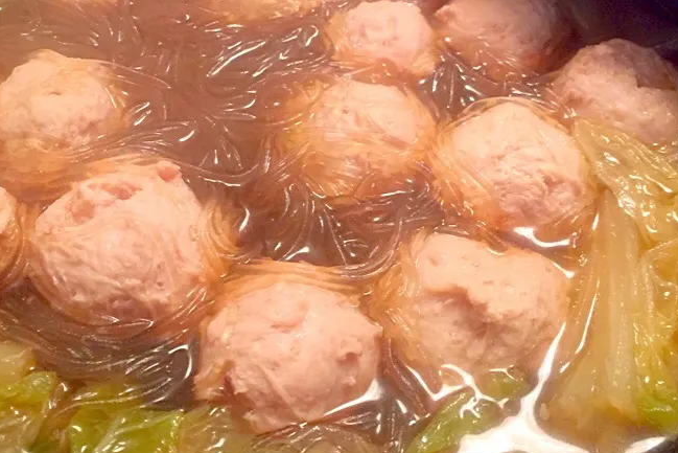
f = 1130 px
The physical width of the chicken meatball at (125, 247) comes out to 46 mm.
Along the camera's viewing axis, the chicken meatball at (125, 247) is 263 mm out.
